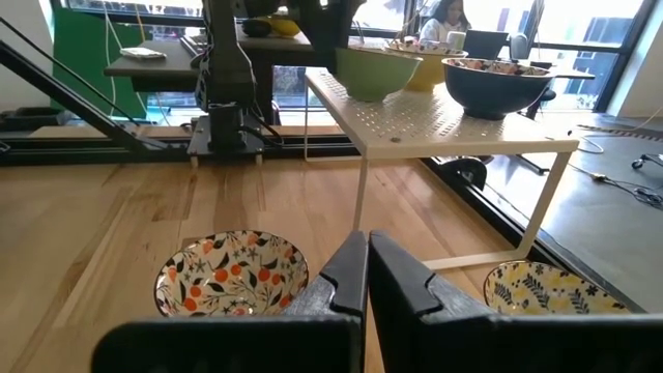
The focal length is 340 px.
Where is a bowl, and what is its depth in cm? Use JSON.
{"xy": [235, 274], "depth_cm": 32.5}
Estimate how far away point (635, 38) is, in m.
3.683
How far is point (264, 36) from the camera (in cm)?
104.4
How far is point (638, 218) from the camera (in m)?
2.194
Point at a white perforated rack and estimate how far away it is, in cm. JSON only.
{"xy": [412, 125], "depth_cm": 34.2}
